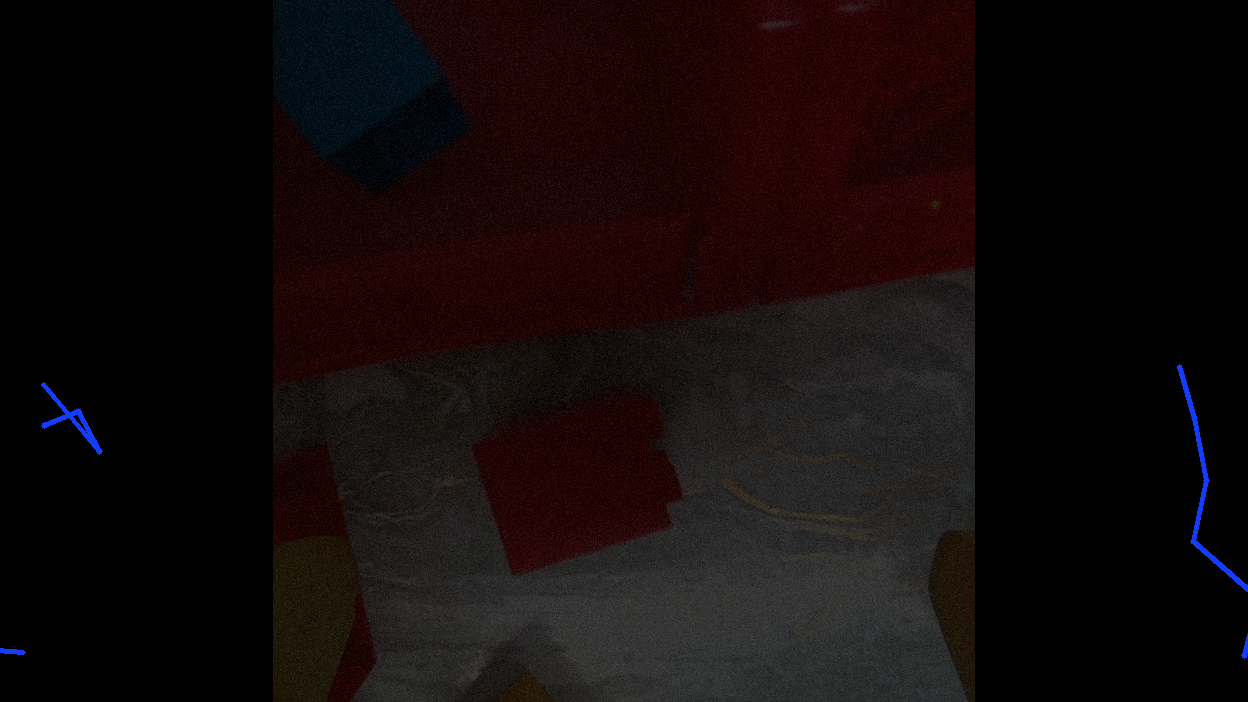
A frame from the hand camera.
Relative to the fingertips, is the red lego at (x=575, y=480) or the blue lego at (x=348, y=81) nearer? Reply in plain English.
The red lego.
